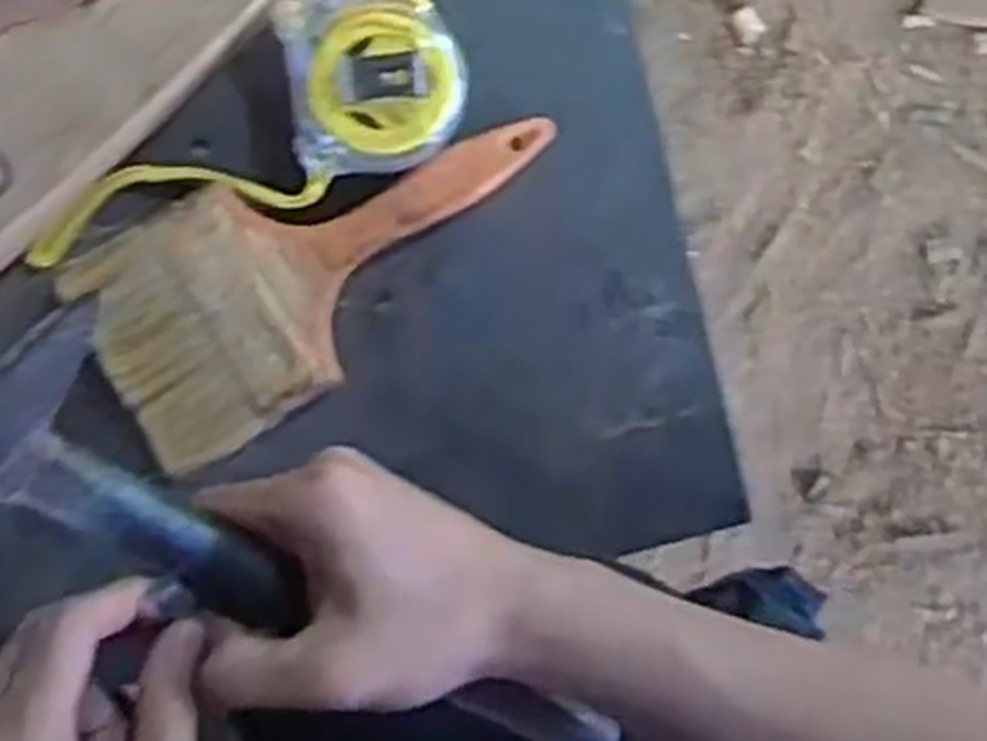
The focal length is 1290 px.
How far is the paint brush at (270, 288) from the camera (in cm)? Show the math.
Edge pixels: (109, 382), (552, 122)
True size parallel to the image plane: about 20.1 cm
Apparent size = sqrt((552 - 109)^2 + (382 - 122)^2) = 514 px
Depth = focal length * true size / apparent size = 1290 * 20.1 / 514 = 50.4 cm
